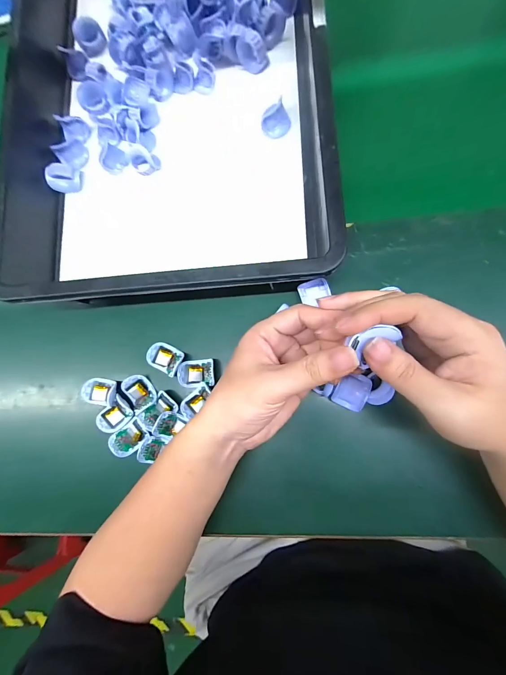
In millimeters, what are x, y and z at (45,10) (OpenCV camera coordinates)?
(-285, -450, 409)

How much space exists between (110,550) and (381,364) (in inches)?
11.21

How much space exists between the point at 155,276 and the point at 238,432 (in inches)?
6.40

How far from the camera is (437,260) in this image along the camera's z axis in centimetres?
33.5

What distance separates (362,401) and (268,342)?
4.88 inches

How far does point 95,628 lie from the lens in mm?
248

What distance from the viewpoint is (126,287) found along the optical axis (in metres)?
0.29

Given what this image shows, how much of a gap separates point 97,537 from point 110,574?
3.5cm

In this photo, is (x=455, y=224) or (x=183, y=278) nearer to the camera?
(x=183, y=278)

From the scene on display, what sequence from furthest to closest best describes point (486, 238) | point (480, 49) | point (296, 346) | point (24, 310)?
point (480, 49) > point (24, 310) > point (486, 238) > point (296, 346)

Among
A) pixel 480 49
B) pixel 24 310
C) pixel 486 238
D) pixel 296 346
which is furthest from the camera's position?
pixel 480 49

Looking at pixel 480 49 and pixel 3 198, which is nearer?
pixel 3 198

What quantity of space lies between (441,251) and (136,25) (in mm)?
486

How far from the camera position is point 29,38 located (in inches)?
14.81

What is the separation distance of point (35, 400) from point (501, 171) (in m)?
1.07

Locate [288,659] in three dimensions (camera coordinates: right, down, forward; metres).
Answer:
(0.041, 0.375, 0.346)

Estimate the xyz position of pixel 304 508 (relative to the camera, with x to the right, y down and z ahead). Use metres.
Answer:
(0.058, 0.191, 0.333)

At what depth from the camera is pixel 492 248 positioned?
0.32 meters

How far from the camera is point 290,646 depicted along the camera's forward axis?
13.90 inches

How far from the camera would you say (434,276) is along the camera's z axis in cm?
33.5

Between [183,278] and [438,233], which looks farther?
[438,233]

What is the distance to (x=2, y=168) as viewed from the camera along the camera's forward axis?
1.076 ft

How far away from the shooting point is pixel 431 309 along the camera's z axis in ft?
0.60
